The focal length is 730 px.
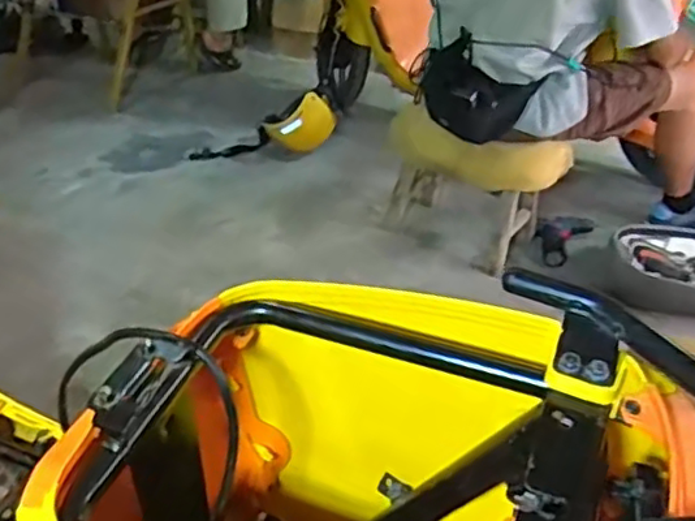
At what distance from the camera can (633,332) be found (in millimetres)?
444

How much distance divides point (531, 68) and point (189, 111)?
1.364 m

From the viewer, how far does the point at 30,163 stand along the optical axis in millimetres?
2109

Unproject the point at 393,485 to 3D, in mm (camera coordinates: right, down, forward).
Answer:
(40, 194, 632)

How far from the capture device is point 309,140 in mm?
2128

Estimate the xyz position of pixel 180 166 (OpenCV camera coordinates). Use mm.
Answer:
(-470, -265, 2052)

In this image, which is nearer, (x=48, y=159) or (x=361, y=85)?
(x=48, y=159)

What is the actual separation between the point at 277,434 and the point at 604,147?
1.822 metres

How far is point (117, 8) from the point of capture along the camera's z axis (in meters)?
2.429

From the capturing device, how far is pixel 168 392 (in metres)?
0.464

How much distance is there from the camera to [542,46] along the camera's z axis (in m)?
1.446

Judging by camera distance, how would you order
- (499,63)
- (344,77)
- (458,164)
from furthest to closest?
(344,77)
(458,164)
(499,63)

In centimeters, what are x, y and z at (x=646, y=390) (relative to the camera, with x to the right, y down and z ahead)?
(16.6, 7.2, 40.7)

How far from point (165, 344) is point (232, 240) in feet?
4.341

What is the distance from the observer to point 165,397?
463 millimetres

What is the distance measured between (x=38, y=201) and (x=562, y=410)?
1.756 metres

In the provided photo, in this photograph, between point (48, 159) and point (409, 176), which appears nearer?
point (409, 176)

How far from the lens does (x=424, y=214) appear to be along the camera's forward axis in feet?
6.419

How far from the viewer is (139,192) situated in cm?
195.8

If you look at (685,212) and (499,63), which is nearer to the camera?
(499,63)

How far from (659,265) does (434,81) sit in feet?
2.046

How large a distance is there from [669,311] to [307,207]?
0.905 m

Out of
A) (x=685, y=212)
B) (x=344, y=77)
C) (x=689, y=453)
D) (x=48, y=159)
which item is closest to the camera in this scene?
(x=689, y=453)
